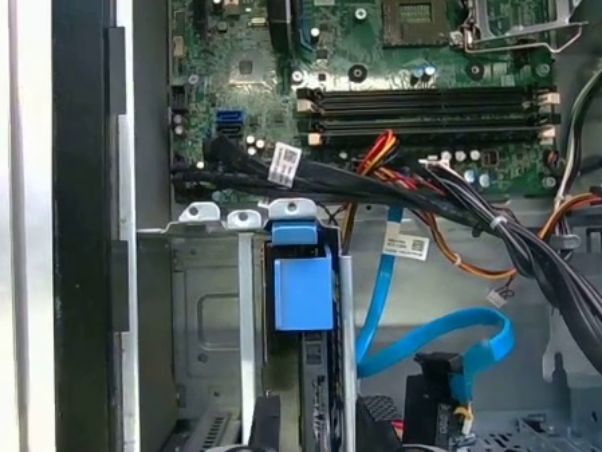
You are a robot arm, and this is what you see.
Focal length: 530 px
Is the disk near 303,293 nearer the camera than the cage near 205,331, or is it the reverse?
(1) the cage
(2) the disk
(2) the disk
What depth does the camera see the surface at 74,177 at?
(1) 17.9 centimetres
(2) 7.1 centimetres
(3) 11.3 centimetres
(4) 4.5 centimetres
(1) 17.9 centimetres
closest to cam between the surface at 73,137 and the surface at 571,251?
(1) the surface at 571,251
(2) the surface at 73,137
(2) the surface at 73,137
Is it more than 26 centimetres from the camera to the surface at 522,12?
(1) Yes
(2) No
(1) Yes
